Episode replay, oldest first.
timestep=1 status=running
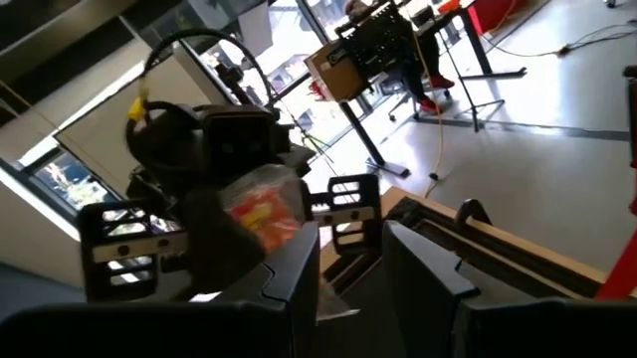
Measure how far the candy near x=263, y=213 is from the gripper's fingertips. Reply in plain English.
3.9 centimeters, roughly.
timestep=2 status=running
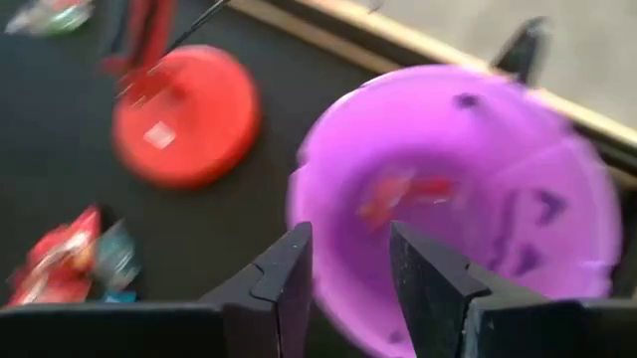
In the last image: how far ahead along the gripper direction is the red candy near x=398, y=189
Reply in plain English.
That'd be 18.9 centimeters.
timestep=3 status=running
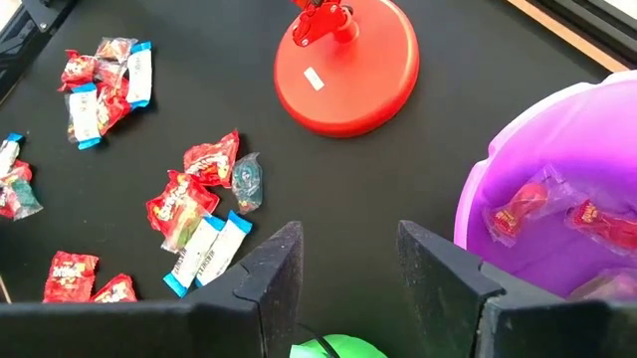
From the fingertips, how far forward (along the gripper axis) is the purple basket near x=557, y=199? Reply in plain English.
It's 13.8 centimeters.
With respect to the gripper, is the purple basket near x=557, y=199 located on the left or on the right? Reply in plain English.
Pretty sure it's right.
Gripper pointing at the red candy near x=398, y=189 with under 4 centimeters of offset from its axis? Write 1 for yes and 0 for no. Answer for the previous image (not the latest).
0
